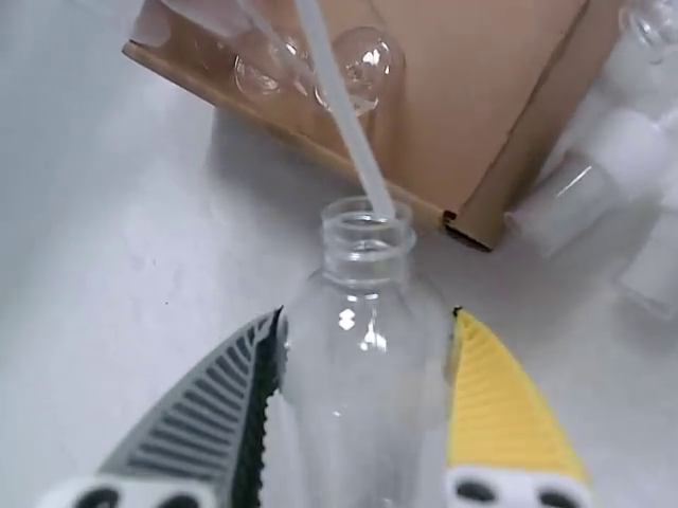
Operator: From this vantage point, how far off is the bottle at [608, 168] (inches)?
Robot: 5.4 inches
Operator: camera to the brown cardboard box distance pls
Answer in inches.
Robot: 6.8 inches
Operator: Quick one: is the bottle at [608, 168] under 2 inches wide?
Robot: Yes
